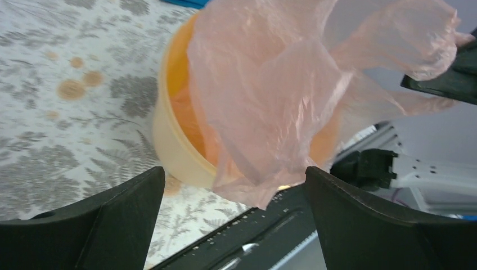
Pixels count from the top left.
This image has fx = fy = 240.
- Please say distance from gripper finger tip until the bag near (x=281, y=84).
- 0.066m from the fingertips.
